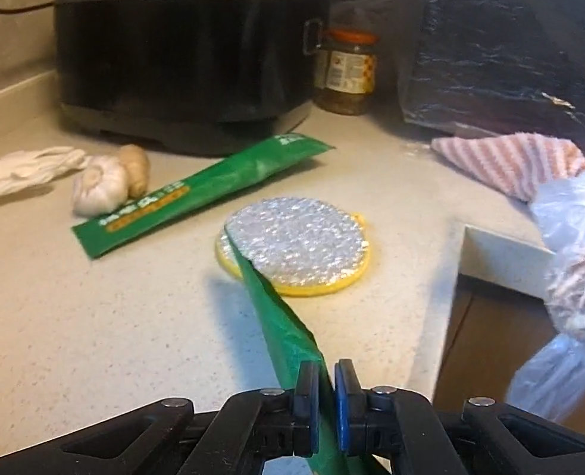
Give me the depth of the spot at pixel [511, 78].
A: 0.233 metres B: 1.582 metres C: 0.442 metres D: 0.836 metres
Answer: C
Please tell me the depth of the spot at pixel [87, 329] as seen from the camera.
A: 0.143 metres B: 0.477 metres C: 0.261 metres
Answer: C
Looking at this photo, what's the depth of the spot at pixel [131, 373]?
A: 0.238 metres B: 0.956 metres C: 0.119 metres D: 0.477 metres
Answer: A
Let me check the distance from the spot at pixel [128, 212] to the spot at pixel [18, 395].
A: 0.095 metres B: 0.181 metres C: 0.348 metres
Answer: B
